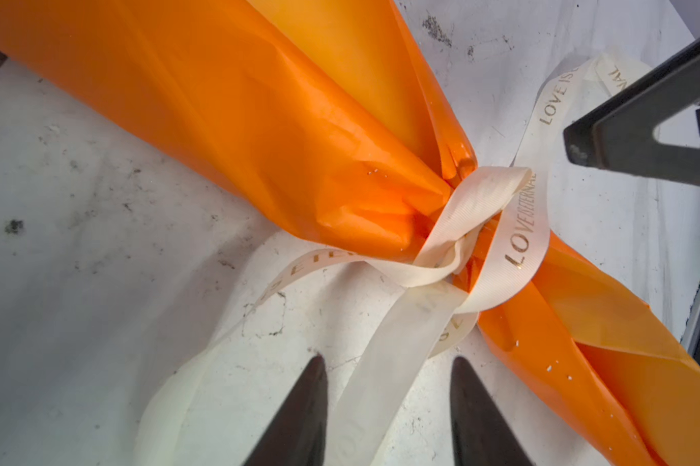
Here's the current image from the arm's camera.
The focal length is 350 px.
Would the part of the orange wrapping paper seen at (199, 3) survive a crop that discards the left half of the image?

no

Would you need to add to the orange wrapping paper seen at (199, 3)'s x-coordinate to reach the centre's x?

yes

